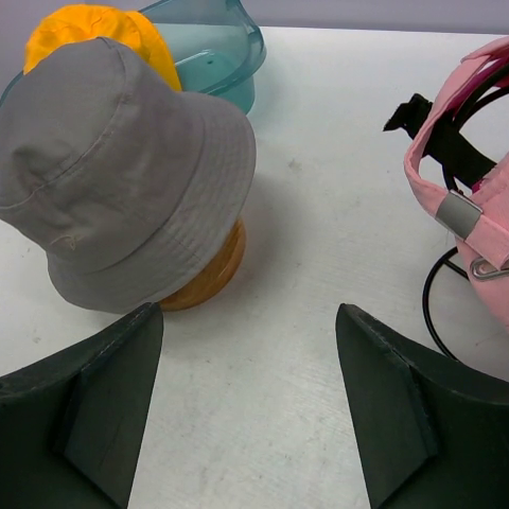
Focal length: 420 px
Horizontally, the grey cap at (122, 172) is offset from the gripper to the left.
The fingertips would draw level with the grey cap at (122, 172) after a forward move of 14.8cm.
